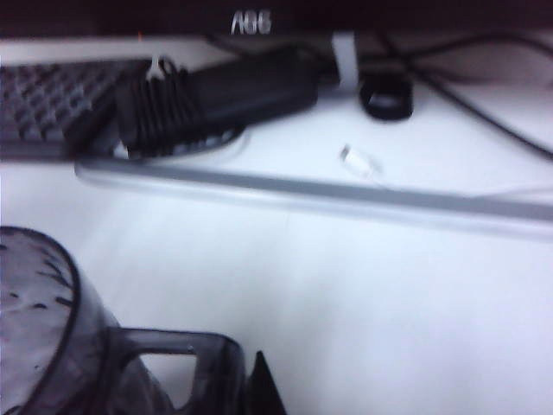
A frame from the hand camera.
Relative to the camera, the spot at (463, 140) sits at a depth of 10 inches.
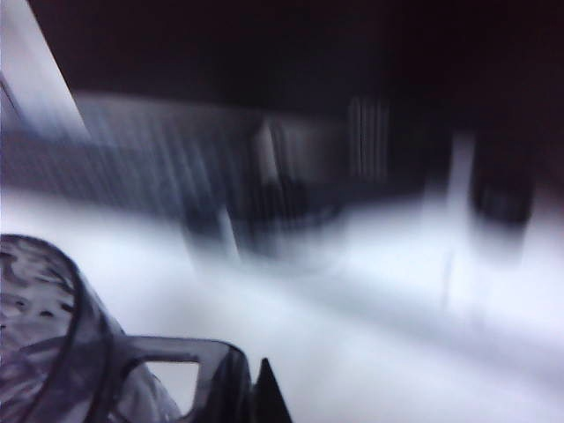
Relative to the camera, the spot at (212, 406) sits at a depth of 3 inches.
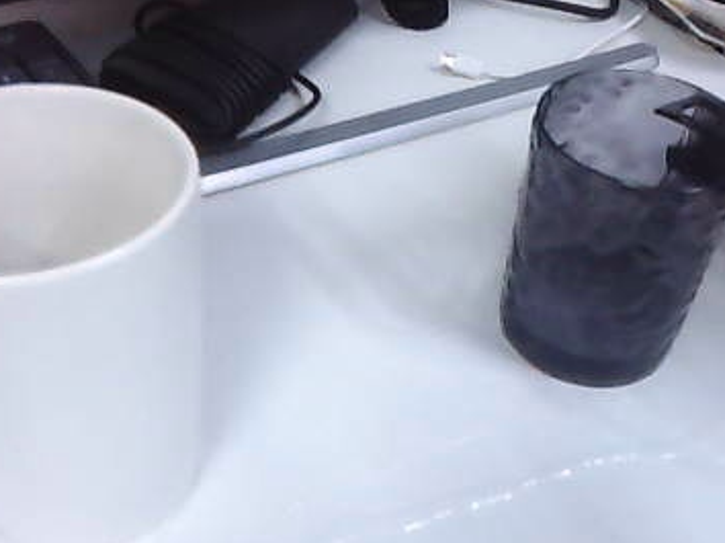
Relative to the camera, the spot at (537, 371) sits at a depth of 14 inches.
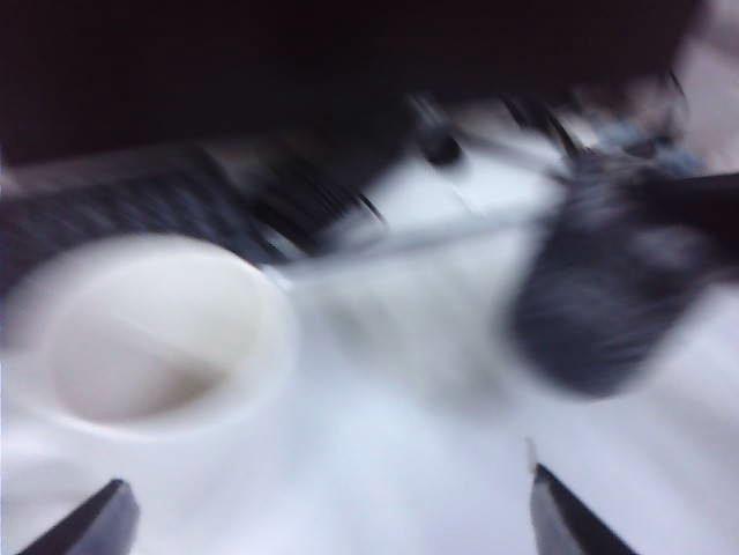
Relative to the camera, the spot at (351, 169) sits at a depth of 17 inches.
